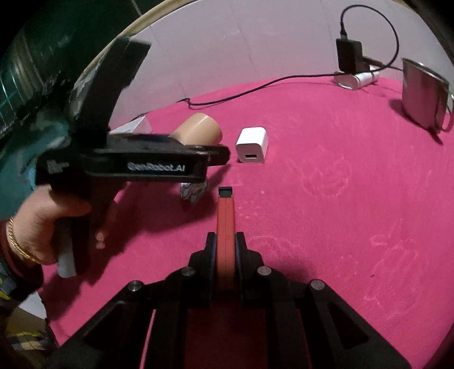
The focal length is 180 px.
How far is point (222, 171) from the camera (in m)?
0.19
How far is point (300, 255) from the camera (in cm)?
10.6
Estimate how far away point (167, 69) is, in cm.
35.5
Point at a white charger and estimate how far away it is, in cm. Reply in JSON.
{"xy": [252, 144], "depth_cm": 16.0}
